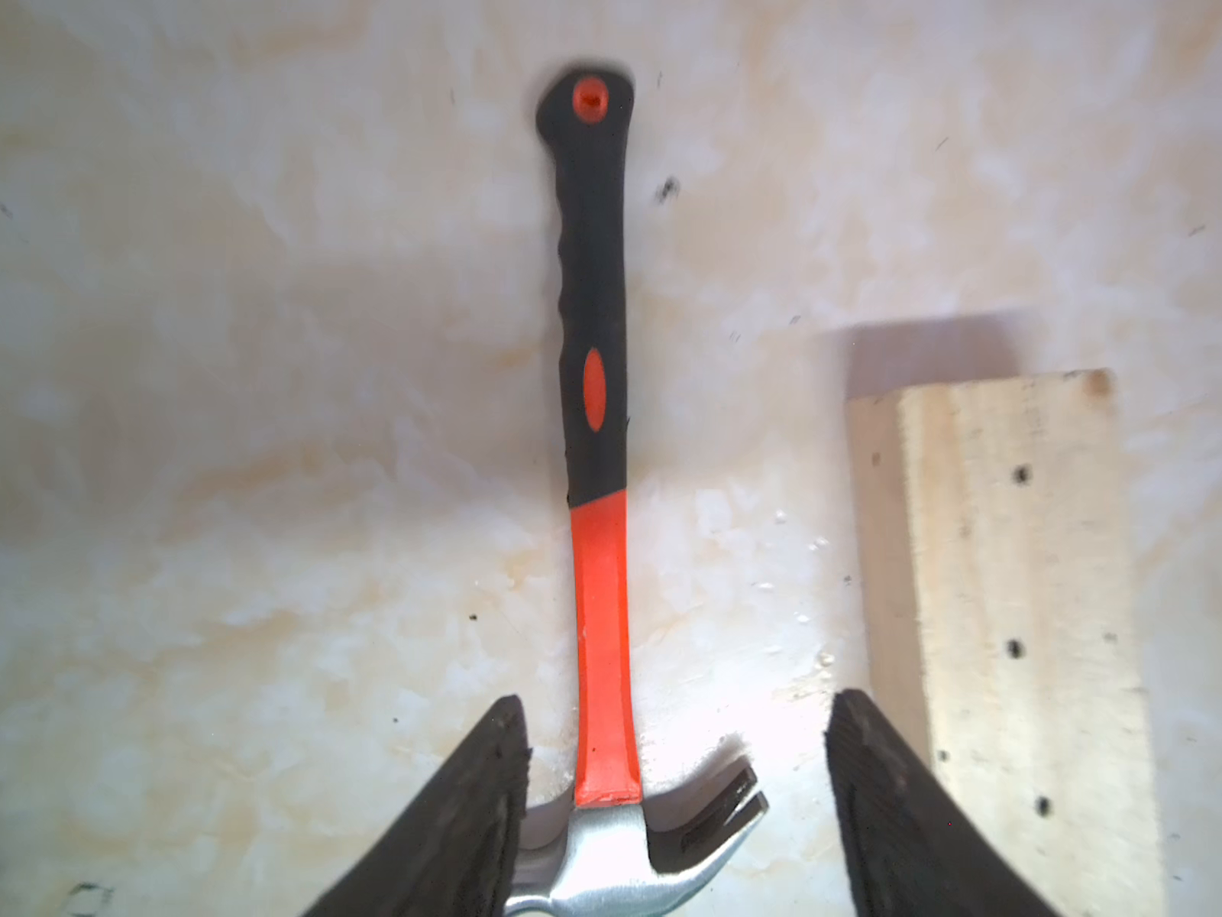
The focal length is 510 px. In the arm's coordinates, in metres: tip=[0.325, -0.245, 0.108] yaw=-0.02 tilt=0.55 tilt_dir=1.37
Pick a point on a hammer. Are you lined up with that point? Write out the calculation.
Hammer: pixel (600, 509)
Where the gripper would land: (643, 600)
Error right in the picture ≈ -0.017 m
Error up in the picture ≈ 0.034 m
Picture right, in the arm's axes = (cos(yaw), sin(yaw)) = (cos(-0.02), sin(-0.02)) = (1.000, -0.020)
Picture up, in the arm's axes = (-sin(yaw), cos(yaw)) = (0.020, 1.000)
Move = error right × picture right + error up × picture up = -0.017 × (1.000, -0.020) + 0.034 × (0.020, 1.000) = (-0.016, 0.034) m
Target = tip + move = (0.325, -0.245) + (-0.016, 0.034) = (0.309, -0.211) m
Distance to move = √((-0.016)² + 0.034²) = 0.038 m
Lined up (within 0.02 m)? 0.038 ≥ 0.02, so no
